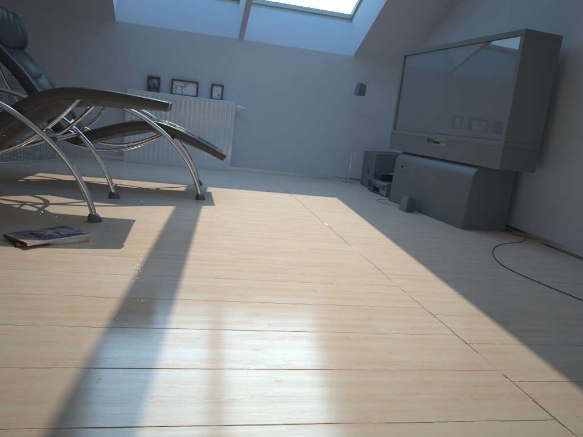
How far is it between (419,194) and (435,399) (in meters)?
3.31

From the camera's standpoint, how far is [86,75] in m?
5.53

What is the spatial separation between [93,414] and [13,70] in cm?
313

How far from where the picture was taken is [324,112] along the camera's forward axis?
6132 millimetres

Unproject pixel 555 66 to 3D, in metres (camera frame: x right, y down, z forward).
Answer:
(1.83, -1.05, 3.51)

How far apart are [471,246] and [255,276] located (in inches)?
68.4

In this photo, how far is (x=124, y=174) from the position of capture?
15.3 ft

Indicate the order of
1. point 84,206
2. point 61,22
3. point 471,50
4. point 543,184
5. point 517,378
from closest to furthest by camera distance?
point 517,378 → point 84,206 → point 543,184 → point 471,50 → point 61,22

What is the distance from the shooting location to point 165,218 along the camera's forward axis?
10.1ft

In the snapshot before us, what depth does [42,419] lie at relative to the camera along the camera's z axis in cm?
106

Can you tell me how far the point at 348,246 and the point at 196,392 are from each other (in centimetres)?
179

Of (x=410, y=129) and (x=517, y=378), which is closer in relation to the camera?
(x=517, y=378)

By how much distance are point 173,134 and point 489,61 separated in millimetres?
2402

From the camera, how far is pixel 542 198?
3699 millimetres

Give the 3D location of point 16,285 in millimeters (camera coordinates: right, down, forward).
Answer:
(-955, 234, 1751)

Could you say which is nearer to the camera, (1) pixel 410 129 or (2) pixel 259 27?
(1) pixel 410 129

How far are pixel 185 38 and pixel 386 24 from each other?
222 cm

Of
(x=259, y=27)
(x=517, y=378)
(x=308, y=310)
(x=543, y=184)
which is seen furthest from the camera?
(x=259, y=27)

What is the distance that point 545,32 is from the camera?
3.43 metres

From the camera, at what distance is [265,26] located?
5900mm

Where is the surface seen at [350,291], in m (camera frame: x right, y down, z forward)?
(0.25, 0.30, 2.10)

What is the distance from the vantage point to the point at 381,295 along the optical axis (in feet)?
6.91

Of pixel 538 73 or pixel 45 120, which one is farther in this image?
pixel 538 73
